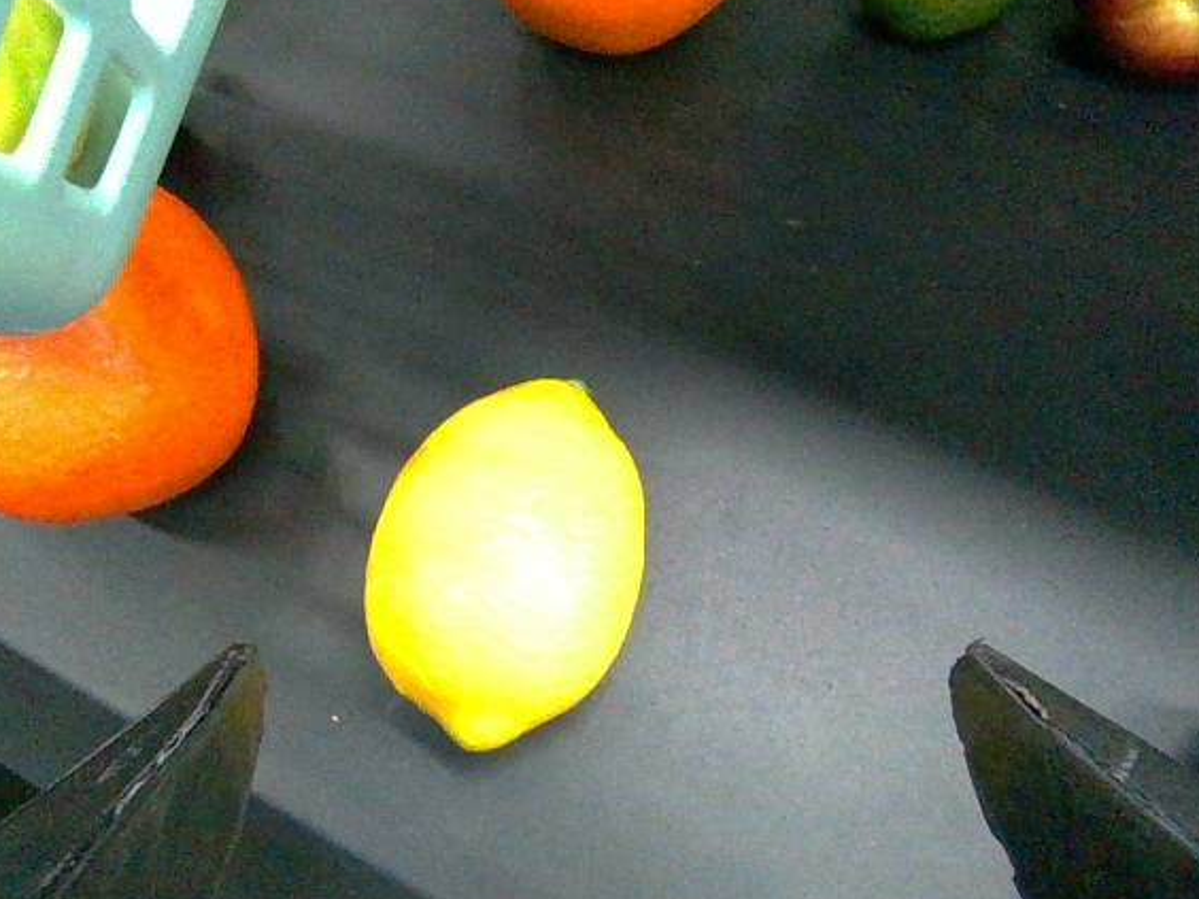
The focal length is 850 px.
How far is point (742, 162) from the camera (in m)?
0.276
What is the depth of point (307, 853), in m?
0.214
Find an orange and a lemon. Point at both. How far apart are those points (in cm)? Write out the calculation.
Orange: pixel (98, 417), depth ~ 18.5 cm
Lemon: pixel (504, 570), depth ~ 17.8 cm
Gap in the image plane ~ 9.5 cm
Depth gap = 18.5 - 17.8 = 0.7 cm
Total distance = sqrt(gap in the image plane**2 + depth gap**2) = sqrt(9.5**2 + 0.7**2) = 9.5 cm
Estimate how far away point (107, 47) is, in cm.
10.3
